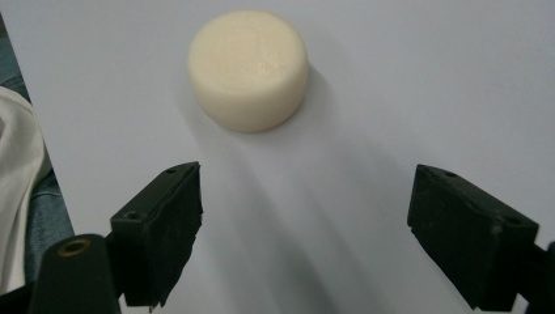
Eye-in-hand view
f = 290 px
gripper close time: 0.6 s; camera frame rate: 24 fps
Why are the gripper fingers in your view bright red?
The gripper fingers aren't bright red; they're black.
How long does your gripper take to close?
0.6 s
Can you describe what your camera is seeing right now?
A round, cream-colored object sits on a plain white surface beyond two black gripper fingers, with some denim and white cloth at the left edge.
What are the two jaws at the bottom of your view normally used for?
Gripping and holding objects
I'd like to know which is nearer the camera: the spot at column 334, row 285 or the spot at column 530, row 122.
spot at column 334, row 285
